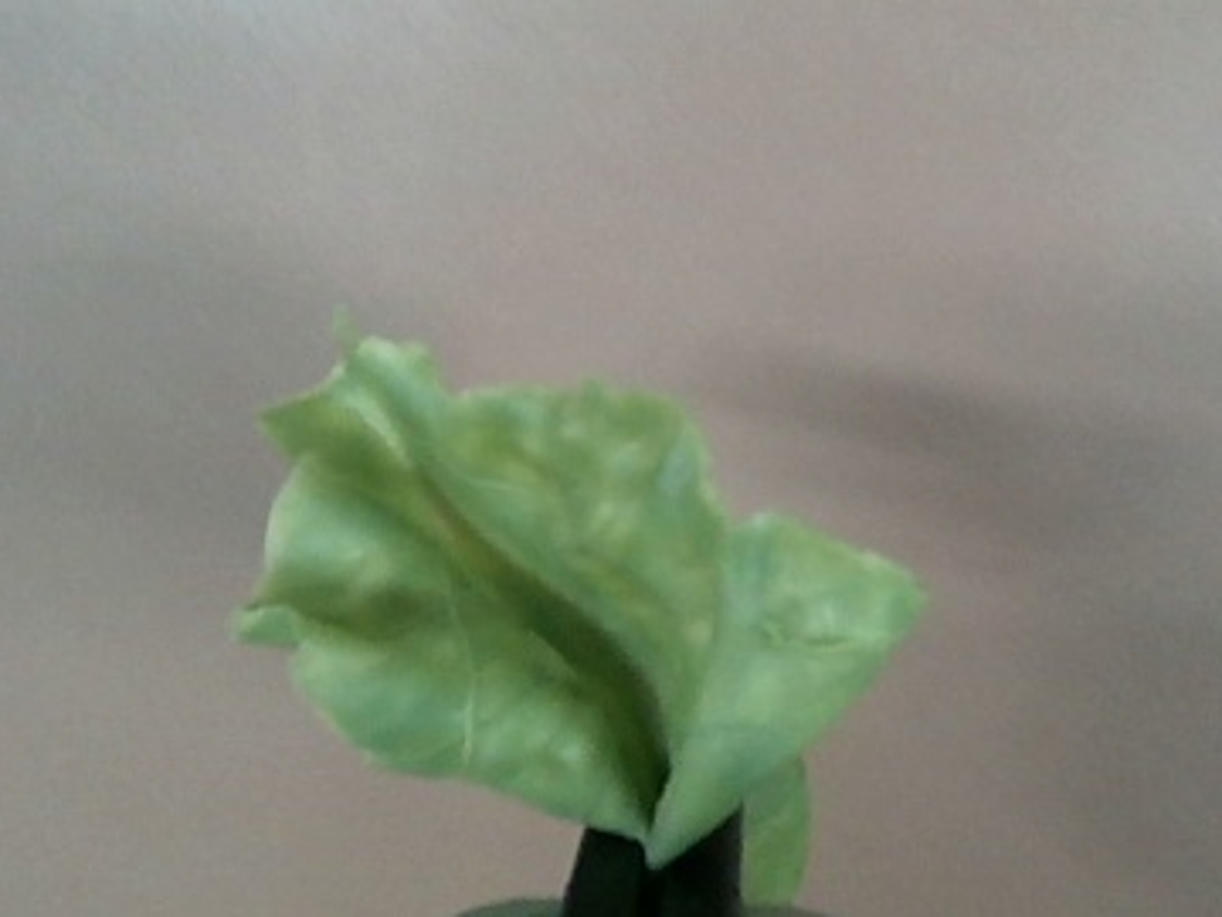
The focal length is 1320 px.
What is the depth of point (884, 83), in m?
0.29
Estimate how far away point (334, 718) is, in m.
0.13
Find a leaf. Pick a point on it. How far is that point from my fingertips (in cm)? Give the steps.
Where the fingertips would meet: at (668, 892), depth ≈ 16.4 cm
Leaf: at (544, 602), depth ≈ 13.6 cm
Forward = object depth - fingertip depth = 13.6 - 16.4 = -2.8 cm
Right of the fingertips ≈ -1.1 cm
Down from the fingertips ≈ -4.1 cm
Distance = √(forward² + right² + down²) = √((-2.8)² + (-1.1)² + (-4.1)²) = 5.1 cm
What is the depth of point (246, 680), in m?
0.33
